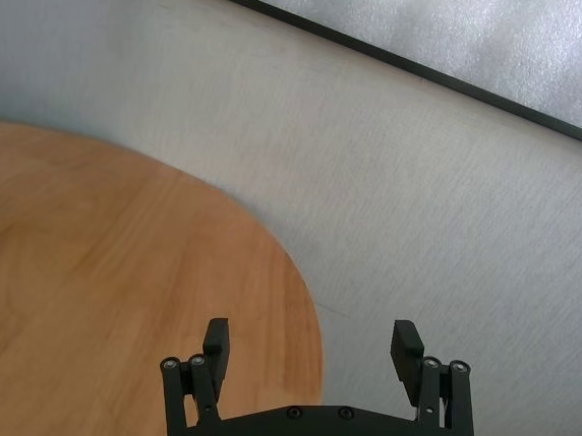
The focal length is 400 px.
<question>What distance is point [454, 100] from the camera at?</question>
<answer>roughly 471 mm</answer>
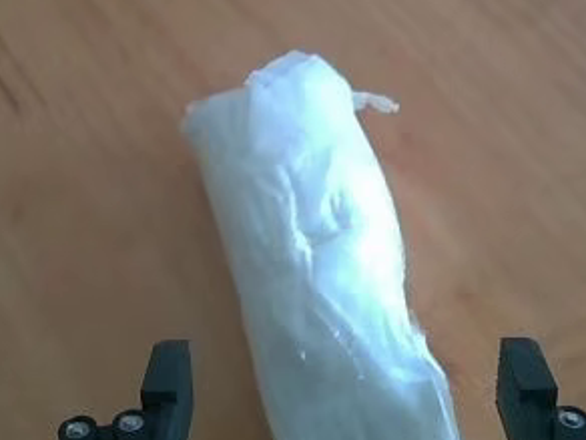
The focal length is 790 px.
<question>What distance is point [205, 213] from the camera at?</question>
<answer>roughly 242 mm</answer>
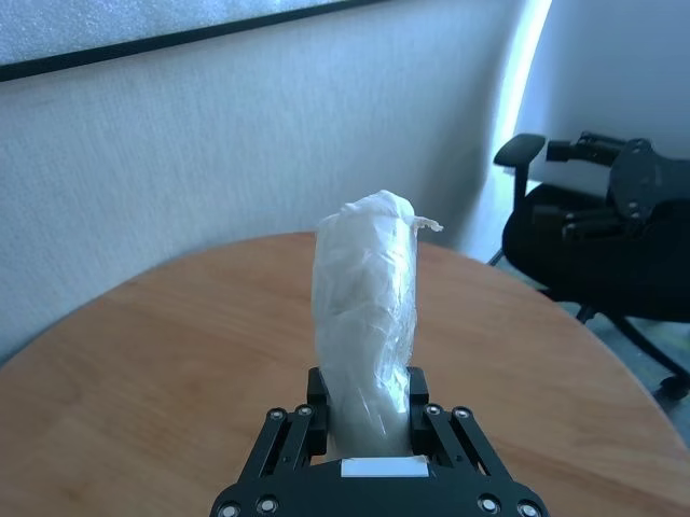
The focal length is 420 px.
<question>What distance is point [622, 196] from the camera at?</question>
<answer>roughly 311 mm</answer>
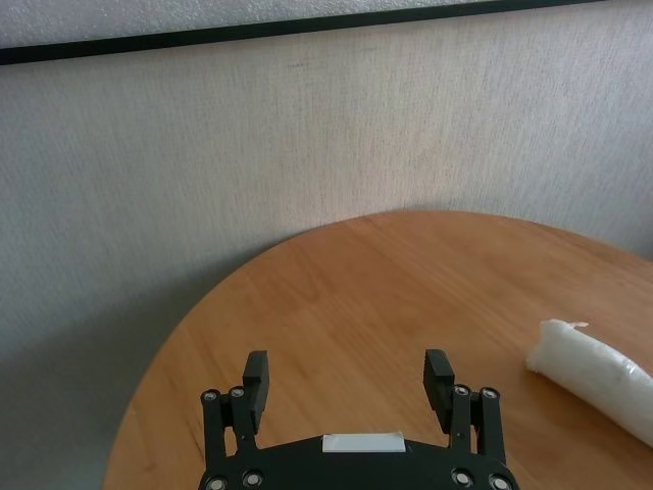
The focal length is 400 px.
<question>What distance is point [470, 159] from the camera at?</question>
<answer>roughly 555 mm</answer>
